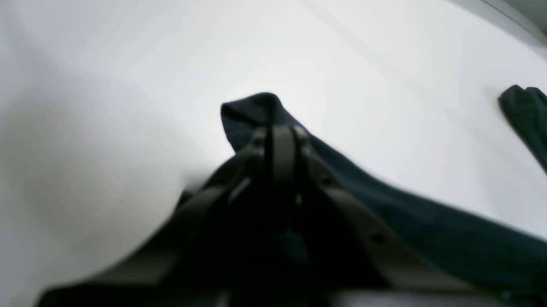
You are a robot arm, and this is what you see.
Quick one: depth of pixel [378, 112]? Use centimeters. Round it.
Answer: 26 cm.
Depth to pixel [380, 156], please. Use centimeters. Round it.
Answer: 23 cm.
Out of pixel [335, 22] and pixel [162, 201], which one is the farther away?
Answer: Pixel [335, 22].
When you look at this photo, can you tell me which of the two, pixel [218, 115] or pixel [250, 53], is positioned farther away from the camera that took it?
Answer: Pixel [250, 53].
